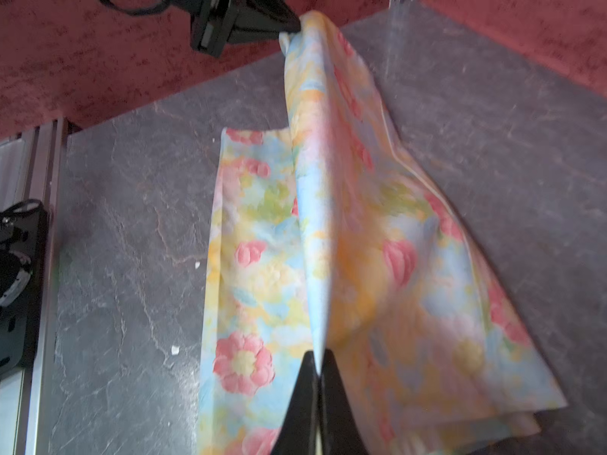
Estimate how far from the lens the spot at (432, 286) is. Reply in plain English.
The z-distance from the camera to the spot at (432, 286) is 21.6 cm.
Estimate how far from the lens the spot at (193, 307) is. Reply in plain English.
From the lens, the spot at (193, 307) is about 26.4 cm away.
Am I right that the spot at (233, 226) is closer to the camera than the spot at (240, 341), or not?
no
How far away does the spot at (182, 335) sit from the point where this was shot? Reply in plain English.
In camera coordinates, the spot at (182, 335) has a depth of 25.2 cm.
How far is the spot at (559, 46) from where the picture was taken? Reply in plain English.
The distance from the camera to the spot at (559, 46) is 36.2 cm.
